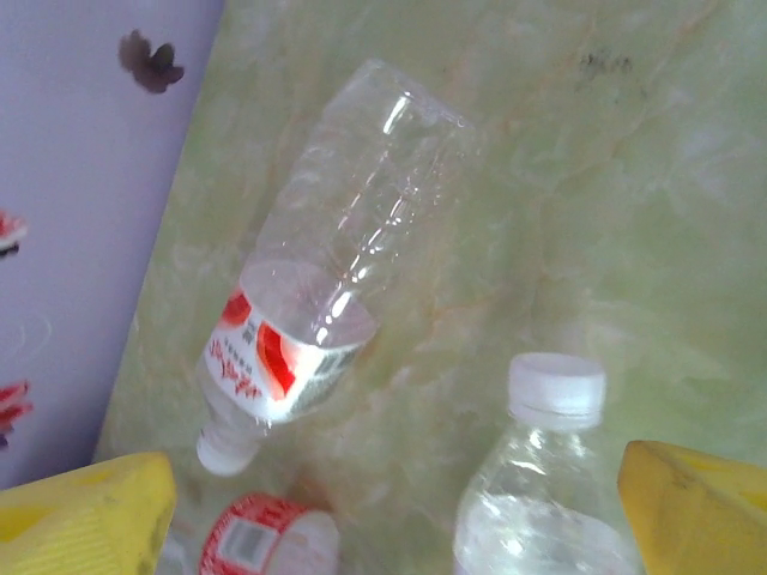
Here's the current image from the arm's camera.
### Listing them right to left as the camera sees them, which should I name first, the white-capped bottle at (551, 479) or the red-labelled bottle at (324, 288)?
the white-capped bottle

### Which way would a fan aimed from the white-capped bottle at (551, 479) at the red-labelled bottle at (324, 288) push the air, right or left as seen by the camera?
left

